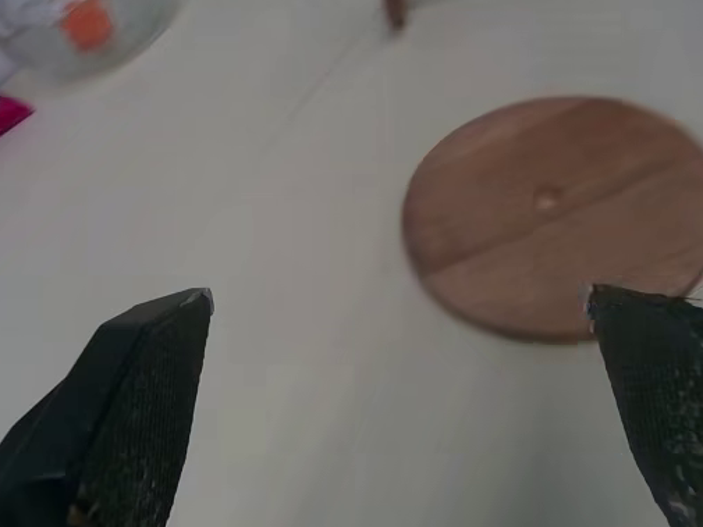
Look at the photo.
sensor-to-pixel (155, 323) distance (inches):
3.1
sensor-to-pixel (437, 4) distance (inches):
14.9
sensor-to-pixel (364, 259) distance (inches):
10.7
sensor-to-pixel (645, 466) distance (inches):
3.3
sensor-to-pixel (185, 444) distance (inches):
3.5
